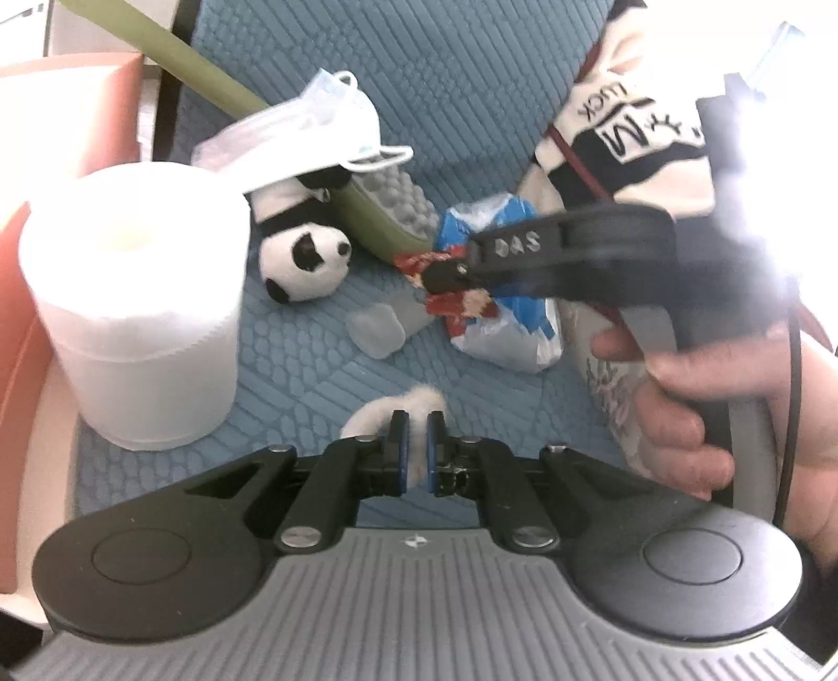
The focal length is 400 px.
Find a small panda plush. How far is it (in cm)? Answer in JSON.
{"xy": [304, 263], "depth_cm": 22.6}
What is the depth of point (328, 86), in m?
0.209
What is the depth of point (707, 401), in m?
0.114
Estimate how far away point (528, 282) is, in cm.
14.9
